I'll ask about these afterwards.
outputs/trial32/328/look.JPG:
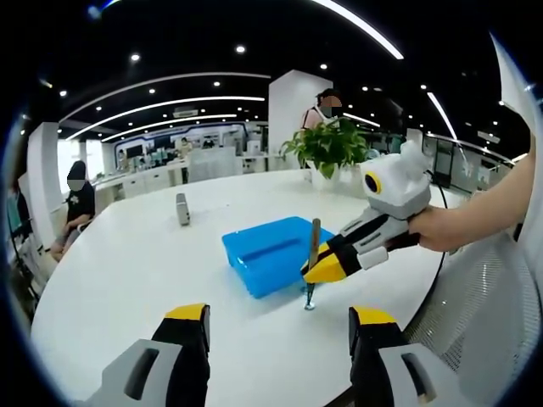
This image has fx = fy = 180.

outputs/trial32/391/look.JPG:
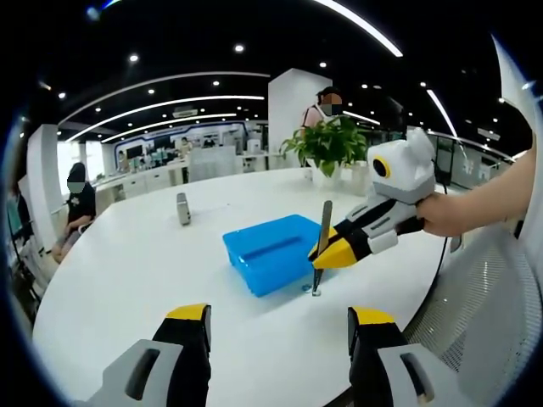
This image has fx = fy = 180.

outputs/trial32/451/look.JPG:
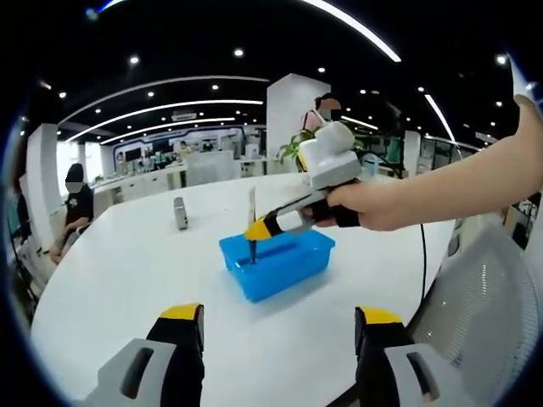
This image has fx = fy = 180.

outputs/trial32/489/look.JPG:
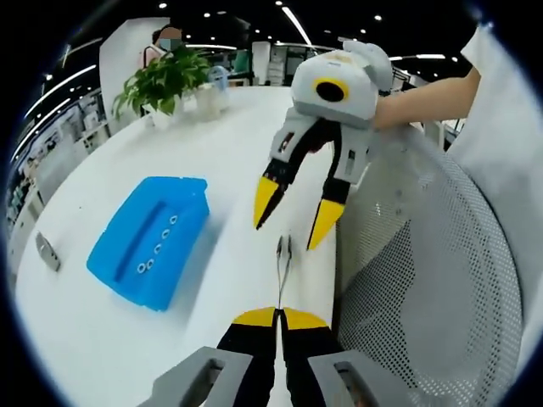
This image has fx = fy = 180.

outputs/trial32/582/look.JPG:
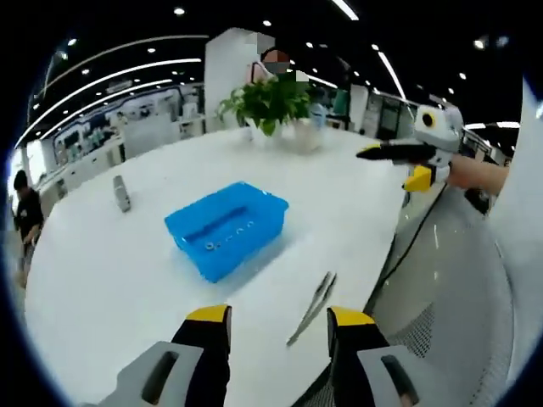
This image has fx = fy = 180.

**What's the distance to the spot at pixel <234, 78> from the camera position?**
About 203.3 centimeters

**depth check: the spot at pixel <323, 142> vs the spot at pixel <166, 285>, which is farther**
The spot at pixel <323, 142>

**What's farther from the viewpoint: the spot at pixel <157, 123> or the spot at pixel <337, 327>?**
The spot at pixel <157, 123>

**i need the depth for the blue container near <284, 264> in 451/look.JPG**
About 24.0 centimeters

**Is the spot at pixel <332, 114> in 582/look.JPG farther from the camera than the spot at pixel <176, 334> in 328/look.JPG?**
Yes

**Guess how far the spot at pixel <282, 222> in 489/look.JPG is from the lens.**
About 24.3 centimeters

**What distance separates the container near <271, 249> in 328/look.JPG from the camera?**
About 34.9 centimeters

